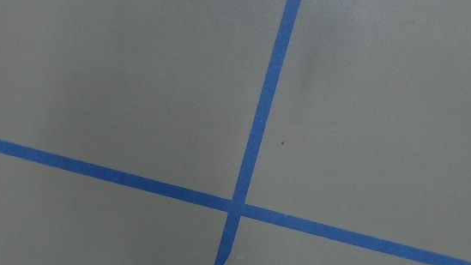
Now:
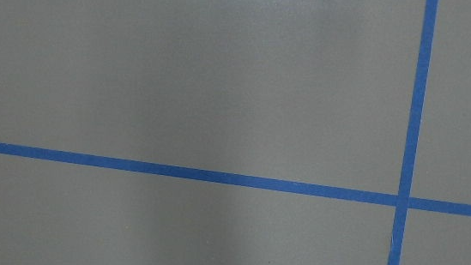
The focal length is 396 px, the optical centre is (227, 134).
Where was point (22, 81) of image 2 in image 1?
[312, 141]
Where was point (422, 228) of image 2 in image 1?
out of view
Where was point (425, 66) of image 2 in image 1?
out of view
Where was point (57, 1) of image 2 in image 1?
[371, 49]
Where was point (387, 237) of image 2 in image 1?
out of view
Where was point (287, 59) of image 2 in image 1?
out of view
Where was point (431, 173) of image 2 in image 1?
out of view
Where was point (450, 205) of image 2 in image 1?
out of view
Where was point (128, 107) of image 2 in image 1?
[437, 189]
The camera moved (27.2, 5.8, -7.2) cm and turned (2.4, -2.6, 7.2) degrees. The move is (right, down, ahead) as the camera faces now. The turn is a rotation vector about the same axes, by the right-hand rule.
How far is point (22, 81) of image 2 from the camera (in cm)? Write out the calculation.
Same point in image 1: (312, 141)
Lens distortion: small
Without the rotation = (312, 141) rotated by (-2.4, 2.6, -7.2) degrees = (332, 146)
Parallax in x = 332 - 22 = 310 px
Pixels from centre = 332 - 227 = 105 px
Depth = (focal length * move right - pixels from centre * move ahead) / parallax = (396 * 27.2 - 105 * (-7.2)) / 310 = (10771.2 - (-756)) / 310 = 11527.2 / 310 = 37.2 cm
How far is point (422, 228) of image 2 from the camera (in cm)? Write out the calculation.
Same point in image 1: out of view, so can't triangulate
Depth by eye ≈ 35.4 cm
